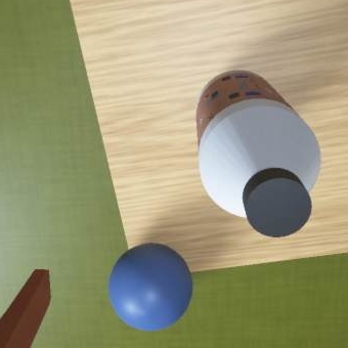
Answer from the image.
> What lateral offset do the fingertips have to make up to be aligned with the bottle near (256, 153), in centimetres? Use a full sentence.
In the left-right direction, the bottle near (256, 153) is displaced from the claw by 3.0 centimetres right.
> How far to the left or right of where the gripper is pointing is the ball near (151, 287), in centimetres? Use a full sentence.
In the left-right direction, the ball near (151, 287) is displaced from the claw by 3.0 centimetres left.
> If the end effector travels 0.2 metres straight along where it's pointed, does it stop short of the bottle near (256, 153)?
No.
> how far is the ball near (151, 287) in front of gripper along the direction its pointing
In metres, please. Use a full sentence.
The fingertips would come level with the ball near (151, 287) after a forward move of 0.203 metres.
